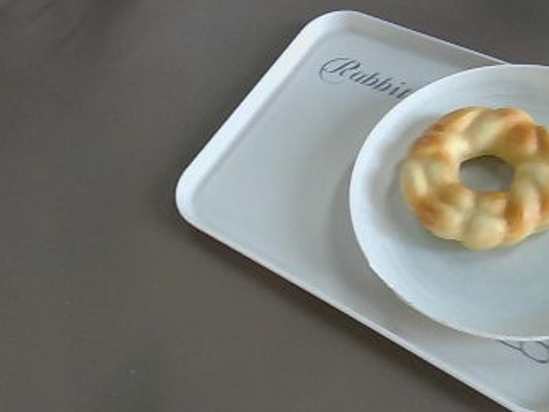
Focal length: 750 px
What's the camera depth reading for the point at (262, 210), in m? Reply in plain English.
Somewhere near 0.531 m.

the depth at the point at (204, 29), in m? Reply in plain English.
0.644 m from the camera.

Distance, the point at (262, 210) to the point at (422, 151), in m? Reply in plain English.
Estimated: 0.119 m.

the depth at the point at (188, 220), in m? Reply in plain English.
Around 0.530 m.

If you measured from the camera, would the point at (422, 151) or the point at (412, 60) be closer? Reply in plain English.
The closer one is the point at (422, 151).

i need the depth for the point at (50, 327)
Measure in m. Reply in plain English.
0.521 m or so.

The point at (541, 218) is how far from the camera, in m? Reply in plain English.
About 0.457 m.

